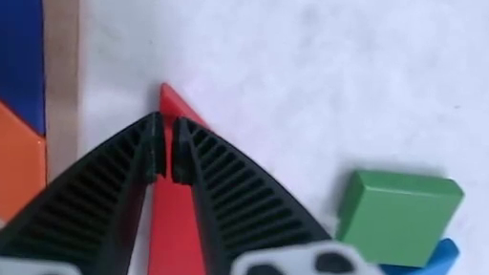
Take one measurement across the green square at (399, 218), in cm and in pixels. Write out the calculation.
Physical size ≈ 3.3 cm
Opposite edges: (394, 265), (404, 173)
Size in the image = √((404 − 394)² + (265 − 173)²) = 93 px
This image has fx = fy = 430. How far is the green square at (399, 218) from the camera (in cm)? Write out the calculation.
Distance = focal length × physical size ÷ size in the image = 430 × 3.3 ÷ 93 = 15.3 cm
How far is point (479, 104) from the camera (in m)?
0.133
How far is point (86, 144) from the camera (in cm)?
14.6
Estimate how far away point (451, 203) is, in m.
0.140
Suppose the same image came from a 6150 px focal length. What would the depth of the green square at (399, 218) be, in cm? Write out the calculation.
Distance = focal length × physical size ÷ size in the image = 6150 × 3.3 ÷ 93 = 218.2 cm
